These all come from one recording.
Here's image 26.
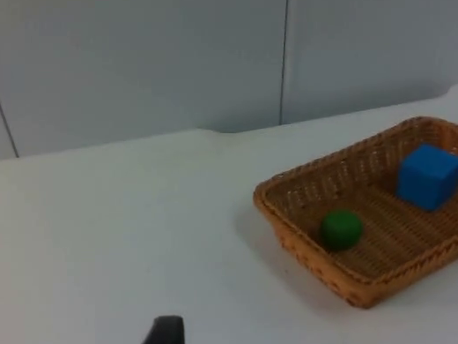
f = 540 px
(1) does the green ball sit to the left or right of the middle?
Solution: right
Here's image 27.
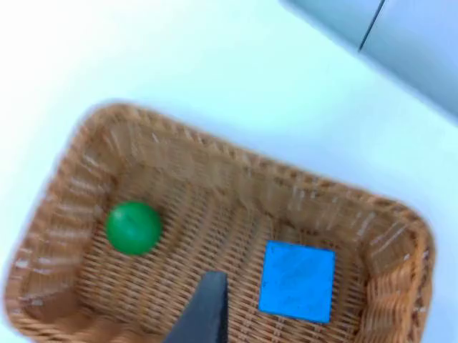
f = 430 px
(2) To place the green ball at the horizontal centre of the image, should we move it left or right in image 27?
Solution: right
